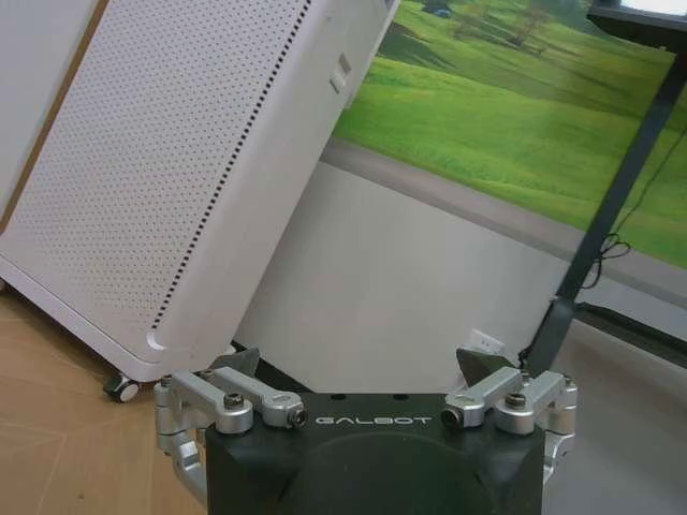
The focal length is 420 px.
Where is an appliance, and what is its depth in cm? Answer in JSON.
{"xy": [173, 160], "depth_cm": 86.4}
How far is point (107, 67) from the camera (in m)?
0.959
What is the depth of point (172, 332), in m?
0.853
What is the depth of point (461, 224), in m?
1.143
